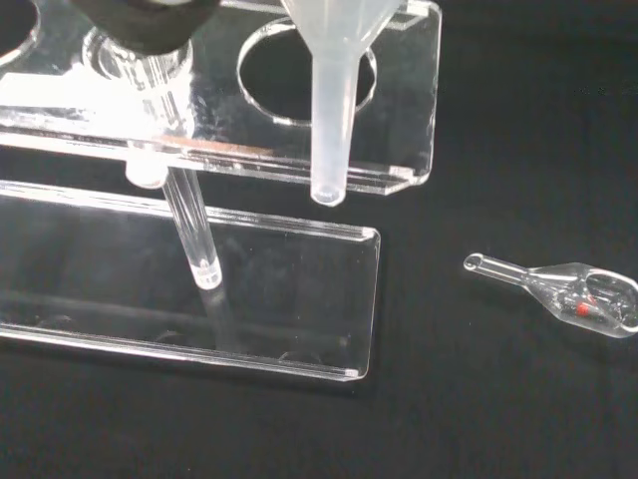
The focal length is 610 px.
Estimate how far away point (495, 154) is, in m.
0.416
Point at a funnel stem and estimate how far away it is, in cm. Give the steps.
Pixel: (488, 266)
Edge pixels: (465, 259), (525, 278)
Span in the image = √((525 − 465)² + (278 − 259)²) = 63 px
Real span ≈ 3.6 cm
Depth = focal length × real span / span in the image = 610 × 3.6 / 63 = 34.9 cm
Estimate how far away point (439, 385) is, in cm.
34.1
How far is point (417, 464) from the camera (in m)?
0.322
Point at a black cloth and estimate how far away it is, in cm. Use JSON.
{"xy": [485, 388], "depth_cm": 34.2}
